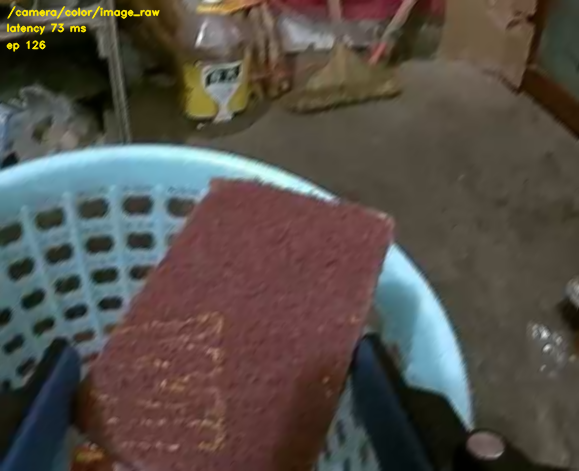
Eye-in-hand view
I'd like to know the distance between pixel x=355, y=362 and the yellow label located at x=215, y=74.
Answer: Approx. 101.3 centimetres
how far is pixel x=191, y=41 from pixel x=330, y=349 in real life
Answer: Approx. 104.3 centimetres
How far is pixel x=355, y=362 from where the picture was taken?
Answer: Approx. 11.5 centimetres
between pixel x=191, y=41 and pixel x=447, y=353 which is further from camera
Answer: Pixel x=191, y=41
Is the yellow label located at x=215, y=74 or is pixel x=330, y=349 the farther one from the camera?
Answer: The yellow label located at x=215, y=74
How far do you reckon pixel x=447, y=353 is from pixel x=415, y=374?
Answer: Approx. 1.8 centimetres
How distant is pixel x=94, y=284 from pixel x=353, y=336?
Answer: Approx. 20.6 centimetres
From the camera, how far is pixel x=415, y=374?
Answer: Approx. 19.4 centimetres
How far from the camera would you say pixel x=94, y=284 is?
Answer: Approx. 28.0 centimetres
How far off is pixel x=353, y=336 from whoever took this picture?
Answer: Approx. 11.7 centimetres
